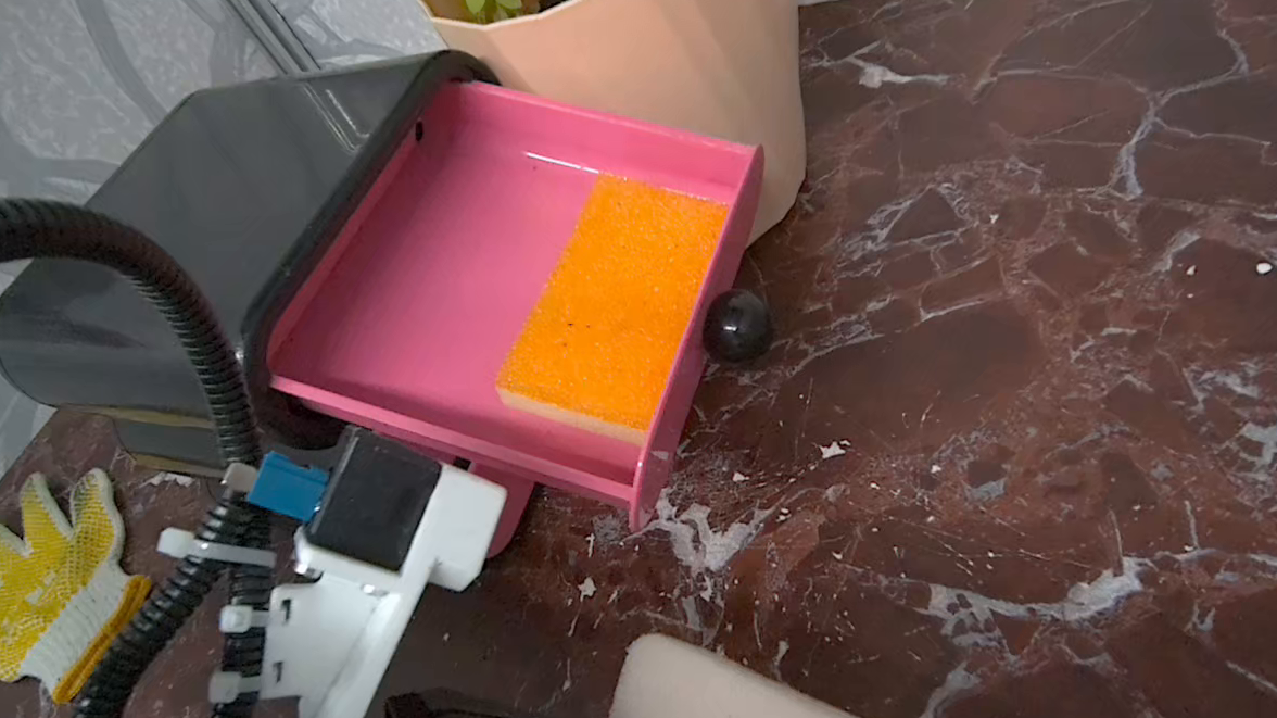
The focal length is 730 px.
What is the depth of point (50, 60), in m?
0.678
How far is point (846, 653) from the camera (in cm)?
31.9
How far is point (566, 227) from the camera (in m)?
0.352
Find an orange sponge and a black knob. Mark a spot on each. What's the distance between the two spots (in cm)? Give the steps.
Orange sponge: pixel (594, 353), depth: about 29.8 cm
Black knob: pixel (740, 317), depth: about 29.4 cm
Offset in the image plane: about 6.0 cm
Depth offset = 29.8 - 29.4 = 0.4 cm
Straight-line distance = sqrt(offset in the image plane^2 + depth offset^2) = sqrt(6.0^2 + 0.4^2) = 6.0 cm
